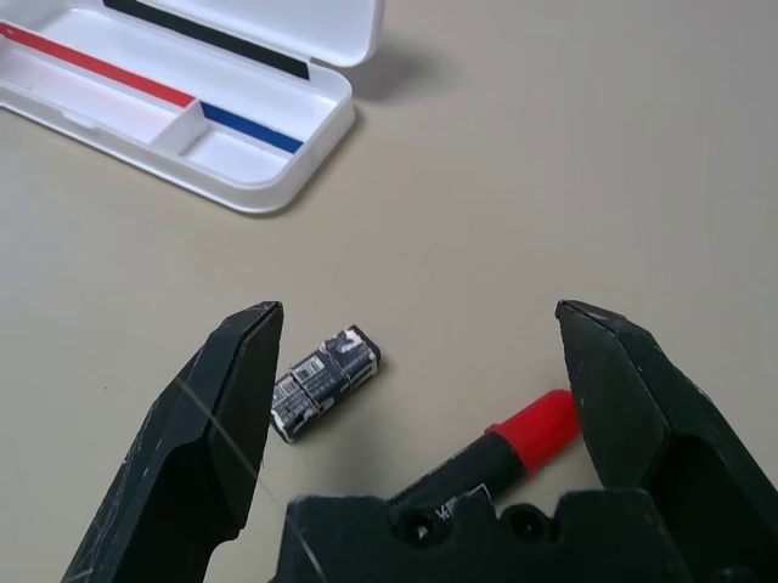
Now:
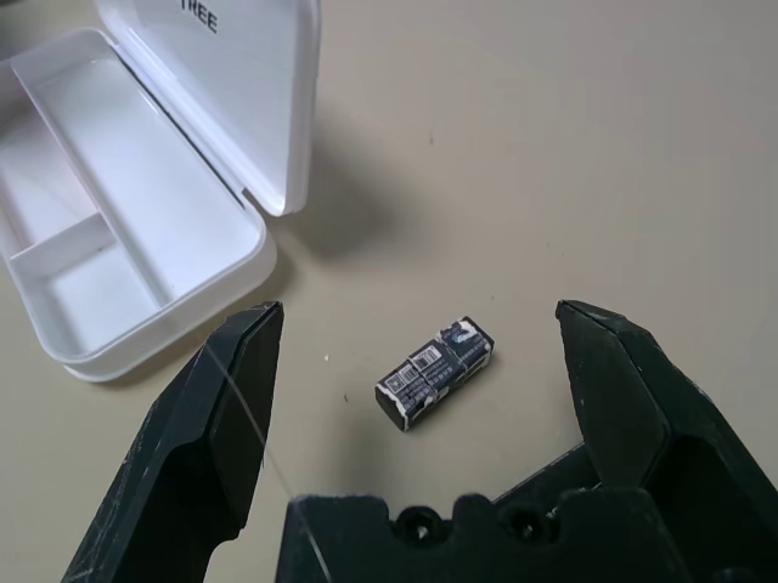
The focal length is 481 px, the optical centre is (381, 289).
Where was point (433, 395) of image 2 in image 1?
[313, 407]
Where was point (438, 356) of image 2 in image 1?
[321, 367]
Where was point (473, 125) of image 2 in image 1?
[379, 126]
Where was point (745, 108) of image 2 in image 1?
[643, 112]
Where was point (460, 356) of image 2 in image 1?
[343, 367]
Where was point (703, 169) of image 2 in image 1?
[600, 172]
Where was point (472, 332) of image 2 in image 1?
[357, 341]
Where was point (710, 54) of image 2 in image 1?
[614, 57]
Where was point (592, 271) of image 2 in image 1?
[486, 275]
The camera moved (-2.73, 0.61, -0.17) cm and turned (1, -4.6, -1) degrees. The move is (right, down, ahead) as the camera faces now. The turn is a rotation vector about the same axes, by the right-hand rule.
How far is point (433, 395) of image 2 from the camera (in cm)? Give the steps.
Same point in image 1: (313, 407)
Lens distortion: small
Corrected for the turn = (313, 407) rotated by (-1, 4.6, 1) degrees = (350, 414)
Parallax in x = 350 − 433 = -83 px
Pixels from centre = 350 − 381 = -31 px
Depth = (focal length × move right − pixels from centre × move ahead) ÷ parallax = (481 × (-2.73) − (-31) × (-0.17)) ÷ (-83) = (-1313.13 − 5.27) ÷ (-83) = -1318.4 ÷ (-83) = 15.9 cm
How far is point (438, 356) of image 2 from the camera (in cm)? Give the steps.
Same point in image 1: (321, 367)
Lens distortion: small
Corrected for the turn = (321, 367) rotated by (-1, 4.6, 1) degrees = (358, 374)
Parallax in x = 358 − 438 = -80 px
Pixels from centre = 358 − 381 = -23 px
Depth = (focal length × move right − pixels from centre × move ahead) ÷ parallax = (481 × (-2.73) − (-23) × (-0.17)) ÷ (-80) = (-1313.13 − 3.91) ÷ (-80) = -1317.04 ÷ (-80) = 16.5 cm
